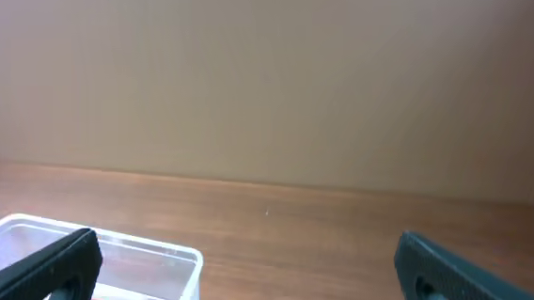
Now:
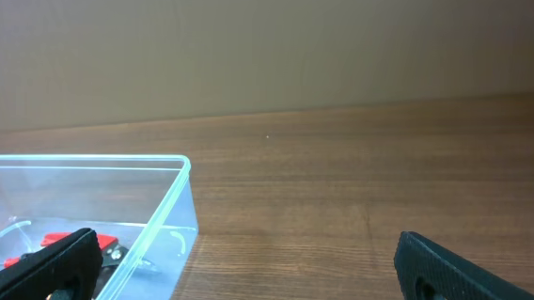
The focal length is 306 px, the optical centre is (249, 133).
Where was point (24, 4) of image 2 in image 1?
[66, 61]
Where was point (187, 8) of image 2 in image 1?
[210, 88]
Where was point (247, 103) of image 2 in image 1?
[251, 174]
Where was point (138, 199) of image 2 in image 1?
[150, 275]
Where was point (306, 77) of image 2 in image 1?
[307, 160]
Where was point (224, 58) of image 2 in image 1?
[236, 133]
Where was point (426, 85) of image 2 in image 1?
[412, 182]
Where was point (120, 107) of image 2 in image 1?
[134, 159]
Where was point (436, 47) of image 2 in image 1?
[424, 153]
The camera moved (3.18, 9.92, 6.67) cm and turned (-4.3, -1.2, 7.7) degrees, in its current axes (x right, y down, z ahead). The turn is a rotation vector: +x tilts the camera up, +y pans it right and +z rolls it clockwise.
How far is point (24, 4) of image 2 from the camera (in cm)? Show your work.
In image 1: (66, 61)
Lens distortion: small
Without the rotation = (66, 61) rotated by (4.3, 1.2, -7.7) degrees = (62, 63)
Disparity in y = 63 - 4 = 59 px
Pixels from centre = 63 - 133 = -70 px
Depth = (focal length * move down - pixels from centre * move ahead) / disparity = (306 * 9.92 - (-70) * 6.67) / 59 = (3035.52 - (-466.9)) / 59 = 3502.42 / 59 = 59.4 cm
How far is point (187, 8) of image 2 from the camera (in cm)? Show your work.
In image 1: (210, 88)
Lens distortion: small
Without the rotation = (210, 88) rotated by (4.3, 1.2, -7.7) degrees = (209, 70)
Disparity in y = 70 - 8 = 62 px
Pixels from centre = 70 - 133 = -63 px
Depth = (focal length * move down - pixels from centre * move ahead) / disparity = (306 * 9.92 - (-63) * 6.67) / 62 = (3035.52 - (-420.21)) / 62 = 3455.73 / 62 = 55.7 cm
